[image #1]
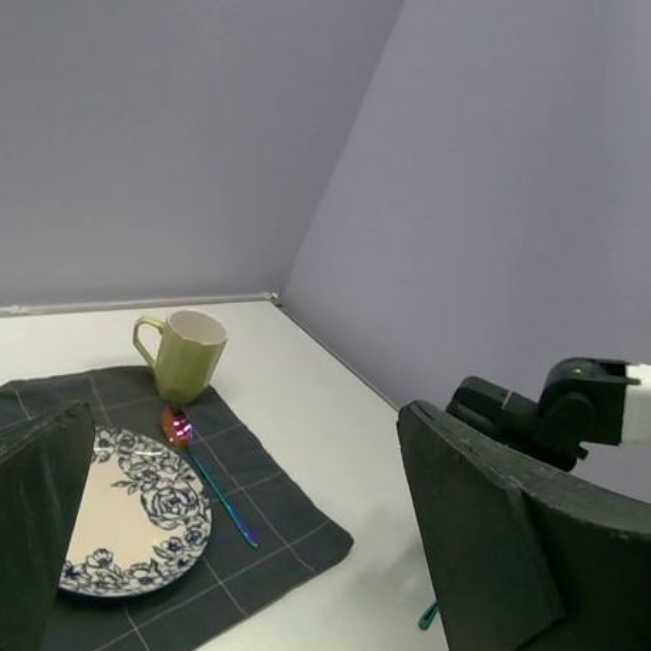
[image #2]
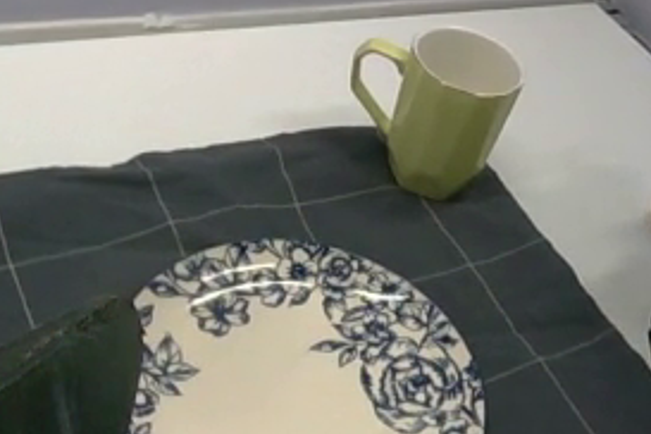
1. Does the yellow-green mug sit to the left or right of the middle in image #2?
right
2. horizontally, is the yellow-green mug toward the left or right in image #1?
left
